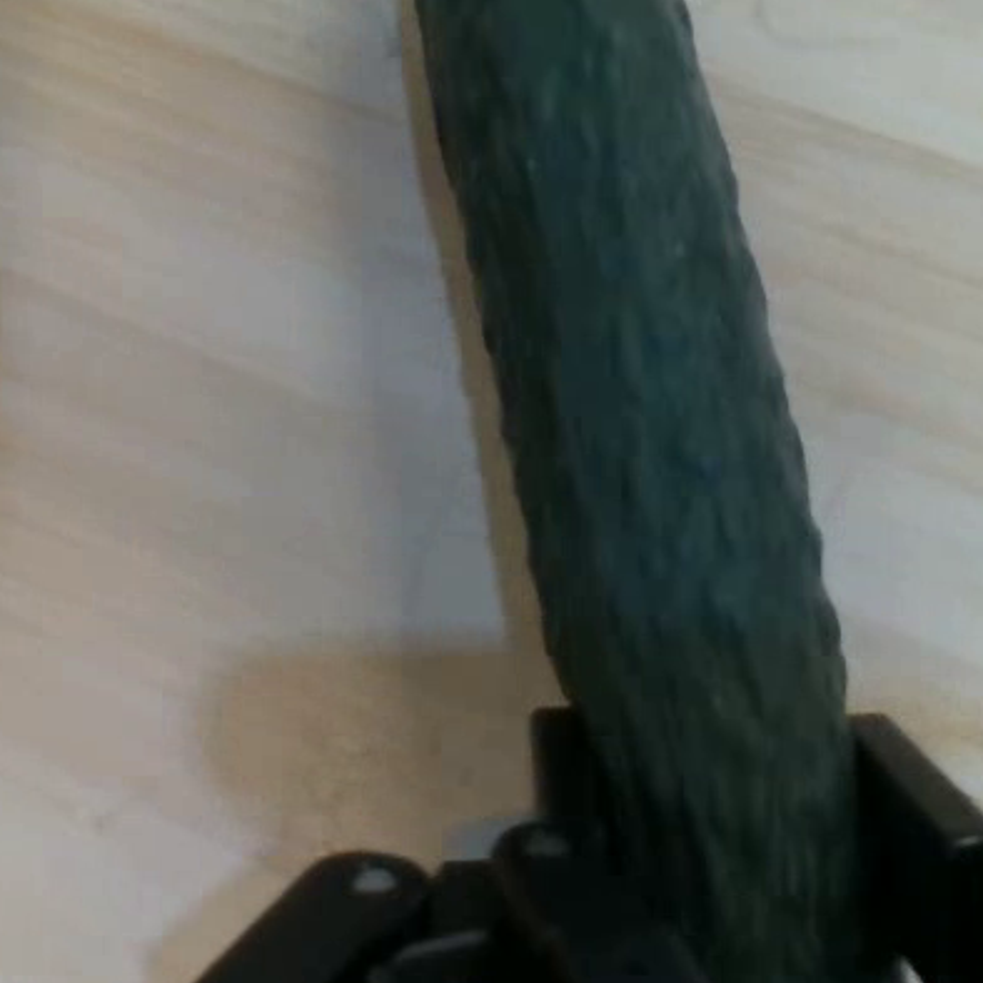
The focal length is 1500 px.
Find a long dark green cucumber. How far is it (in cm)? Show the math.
Pixel: (659, 472)
Opposite edges: (522, 506), (800, 447)
Size in the image = sqrt((800 - 522)^2 + (506 - 447)^2) = 284 px
Physical size ≈ 3.2 cm
Depth = focal length * physical size / size in the image = 1500 * 3.2 / 284 = 16.9 cm
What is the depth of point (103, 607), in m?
0.251
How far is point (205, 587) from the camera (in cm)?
24.9
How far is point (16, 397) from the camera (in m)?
0.259
